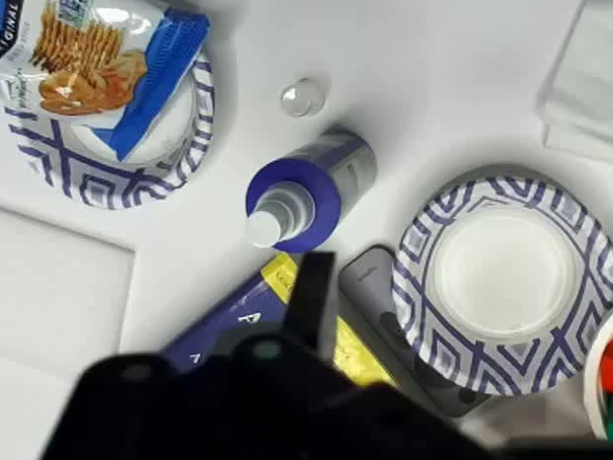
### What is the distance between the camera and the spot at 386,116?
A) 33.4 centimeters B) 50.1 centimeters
B) 50.1 centimeters

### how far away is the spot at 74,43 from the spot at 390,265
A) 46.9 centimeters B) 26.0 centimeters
B) 26.0 centimeters

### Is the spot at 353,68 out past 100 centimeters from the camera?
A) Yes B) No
B) No

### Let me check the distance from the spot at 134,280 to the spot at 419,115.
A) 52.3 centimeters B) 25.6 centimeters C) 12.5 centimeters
B) 25.6 centimeters

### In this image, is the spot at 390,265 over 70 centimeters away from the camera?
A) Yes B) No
B) No

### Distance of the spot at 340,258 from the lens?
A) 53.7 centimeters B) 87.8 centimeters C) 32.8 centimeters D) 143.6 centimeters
A) 53.7 centimeters

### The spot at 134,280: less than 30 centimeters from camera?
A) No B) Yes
A) No

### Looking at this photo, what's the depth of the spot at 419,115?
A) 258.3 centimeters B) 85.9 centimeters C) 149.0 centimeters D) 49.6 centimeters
D) 49.6 centimeters

